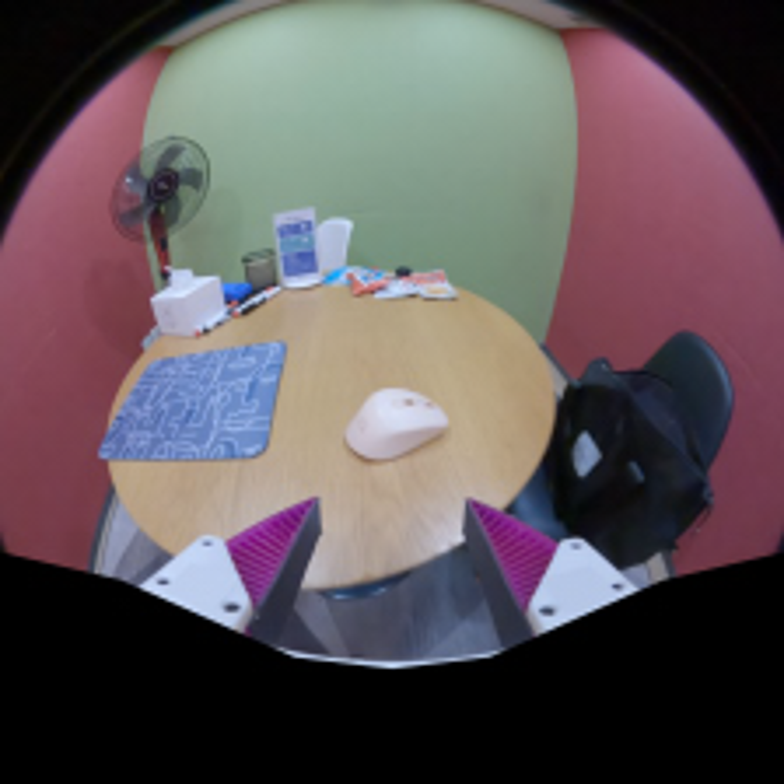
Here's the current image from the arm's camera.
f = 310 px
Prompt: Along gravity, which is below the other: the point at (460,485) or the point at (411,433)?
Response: point at (460,485)

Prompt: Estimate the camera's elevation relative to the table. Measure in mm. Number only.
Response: 263

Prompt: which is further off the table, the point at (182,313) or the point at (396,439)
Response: point at (182,313)

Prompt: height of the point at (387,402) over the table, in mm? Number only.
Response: 48

